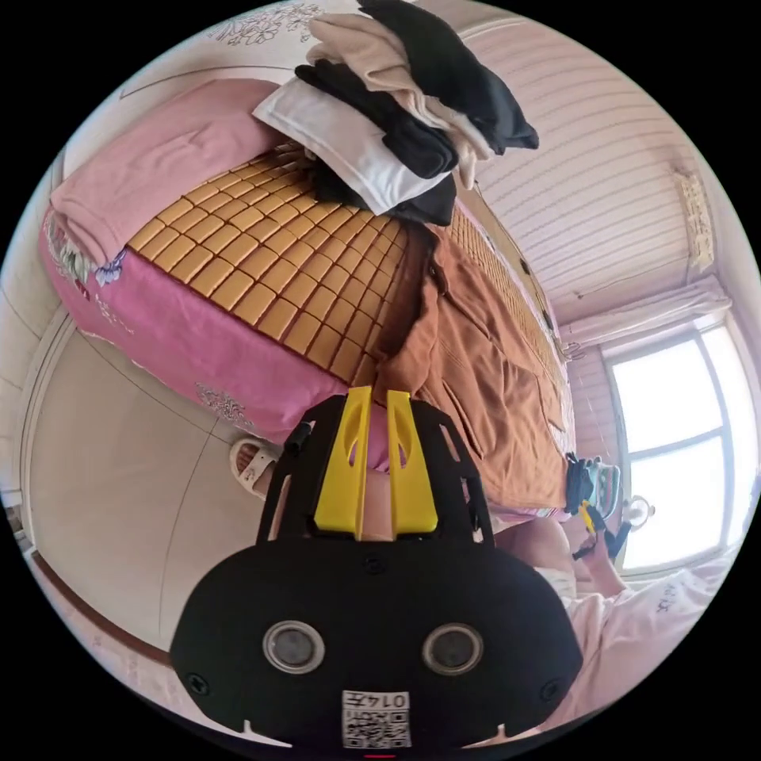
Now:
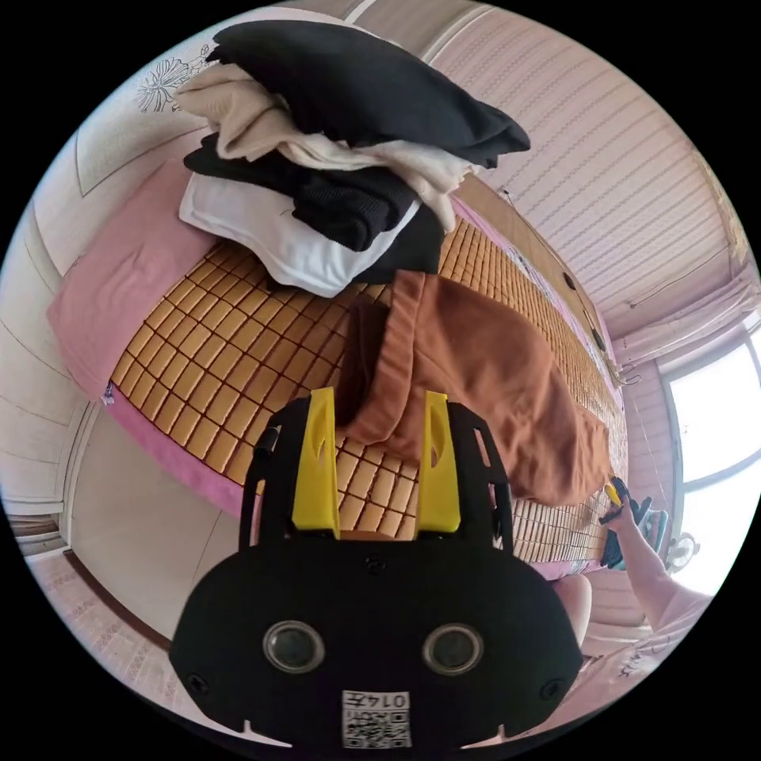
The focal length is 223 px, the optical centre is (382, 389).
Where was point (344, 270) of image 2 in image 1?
[398, 193]
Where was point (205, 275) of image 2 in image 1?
[251, 175]
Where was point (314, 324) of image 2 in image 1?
[356, 234]
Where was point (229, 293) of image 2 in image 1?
[279, 192]
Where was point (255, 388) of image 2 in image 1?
[313, 267]
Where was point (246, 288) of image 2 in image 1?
[296, 192]
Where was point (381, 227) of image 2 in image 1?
[444, 167]
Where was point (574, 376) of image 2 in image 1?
[532, 338]
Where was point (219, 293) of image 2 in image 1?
[270, 190]
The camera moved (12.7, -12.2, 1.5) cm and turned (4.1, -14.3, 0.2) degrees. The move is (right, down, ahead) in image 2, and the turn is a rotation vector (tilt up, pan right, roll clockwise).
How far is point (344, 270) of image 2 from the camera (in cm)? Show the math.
In image 1: (398, 193)
Lens distortion: too large to triangulate
Estimated depth ≈ 23.4 cm
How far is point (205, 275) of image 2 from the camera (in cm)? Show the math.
In image 1: (251, 175)
Lens distortion: too large to triangulate
Estimated depth ≈ 23.9 cm
